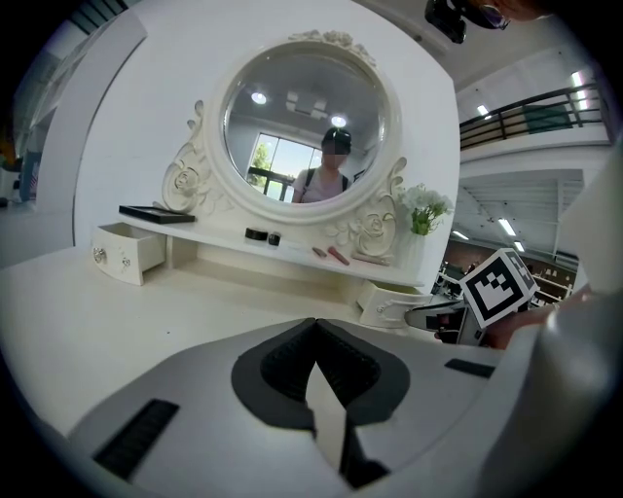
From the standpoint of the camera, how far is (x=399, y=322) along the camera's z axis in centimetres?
24.1

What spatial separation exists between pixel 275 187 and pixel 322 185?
0.12 m

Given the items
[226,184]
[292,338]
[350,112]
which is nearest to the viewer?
[292,338]

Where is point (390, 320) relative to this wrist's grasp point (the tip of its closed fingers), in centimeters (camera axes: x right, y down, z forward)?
(13.9, 8.6, 13.1)

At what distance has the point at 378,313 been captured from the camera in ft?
0.79

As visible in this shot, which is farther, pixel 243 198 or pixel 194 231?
pixel 243 198

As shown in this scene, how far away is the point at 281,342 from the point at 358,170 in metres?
0.42

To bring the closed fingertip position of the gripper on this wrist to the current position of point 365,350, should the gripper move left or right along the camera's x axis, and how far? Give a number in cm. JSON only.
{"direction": "right", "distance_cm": 1.9}

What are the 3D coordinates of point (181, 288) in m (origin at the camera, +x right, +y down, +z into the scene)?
(-0.222, 0.070, 0.194)

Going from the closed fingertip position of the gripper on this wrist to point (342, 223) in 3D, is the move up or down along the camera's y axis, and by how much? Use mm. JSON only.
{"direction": "up", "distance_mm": 114}

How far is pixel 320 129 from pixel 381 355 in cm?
47.1

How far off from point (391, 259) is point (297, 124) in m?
0.47

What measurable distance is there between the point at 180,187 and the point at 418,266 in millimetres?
687

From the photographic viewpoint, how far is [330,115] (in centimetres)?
33.6

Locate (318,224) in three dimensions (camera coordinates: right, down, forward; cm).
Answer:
(1.5, -5.6, 36.2)

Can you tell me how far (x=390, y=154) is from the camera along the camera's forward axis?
1.137 ft

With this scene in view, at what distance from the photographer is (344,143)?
35.6 cm

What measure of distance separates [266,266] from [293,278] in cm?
7.6

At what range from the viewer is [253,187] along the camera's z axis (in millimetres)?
328

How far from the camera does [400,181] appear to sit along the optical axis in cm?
36.8

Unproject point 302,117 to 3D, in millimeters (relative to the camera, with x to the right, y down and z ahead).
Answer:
(-29, -357, 326)

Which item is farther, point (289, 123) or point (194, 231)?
point (289, 123)

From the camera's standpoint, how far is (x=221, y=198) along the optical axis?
314 millimetres

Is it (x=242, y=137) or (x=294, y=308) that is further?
(x=242, y=137)

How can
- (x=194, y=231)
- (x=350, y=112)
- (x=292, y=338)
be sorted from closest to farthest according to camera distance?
(x=292, y=338) → (x=194, y=231) → (x=350, y=112)

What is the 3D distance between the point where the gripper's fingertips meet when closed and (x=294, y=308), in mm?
158

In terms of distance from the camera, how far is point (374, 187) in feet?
1.16
